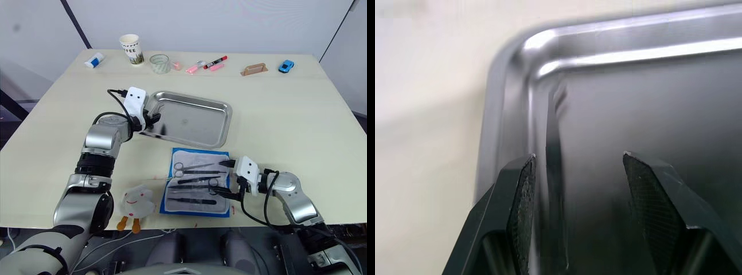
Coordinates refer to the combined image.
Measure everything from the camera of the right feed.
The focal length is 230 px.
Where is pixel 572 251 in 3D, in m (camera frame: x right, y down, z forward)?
(0.006, 0.048, 0.094)

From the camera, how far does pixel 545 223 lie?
3.94 inches

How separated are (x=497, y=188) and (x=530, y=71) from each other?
0.10 m

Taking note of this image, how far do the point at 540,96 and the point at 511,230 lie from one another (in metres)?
0.10

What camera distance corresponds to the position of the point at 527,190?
0.259 feet

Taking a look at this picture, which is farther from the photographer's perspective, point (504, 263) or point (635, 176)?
point (635, 176)

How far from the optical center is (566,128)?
0.401ft

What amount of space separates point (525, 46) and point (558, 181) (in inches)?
3.80

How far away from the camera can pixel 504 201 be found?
6.5 centimetres

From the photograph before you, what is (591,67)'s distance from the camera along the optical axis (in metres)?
0.16

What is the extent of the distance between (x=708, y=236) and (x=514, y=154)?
9.3 cm

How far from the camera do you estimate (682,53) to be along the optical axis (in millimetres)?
158

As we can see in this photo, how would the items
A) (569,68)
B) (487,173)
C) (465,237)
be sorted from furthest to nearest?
(569,68), (487,173), (465,237)

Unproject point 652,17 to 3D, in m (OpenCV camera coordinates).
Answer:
(0.064, -0.082, 0.153)

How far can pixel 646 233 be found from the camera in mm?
76

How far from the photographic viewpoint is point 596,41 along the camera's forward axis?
15.6 centimetres

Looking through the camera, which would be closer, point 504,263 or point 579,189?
point 504,263
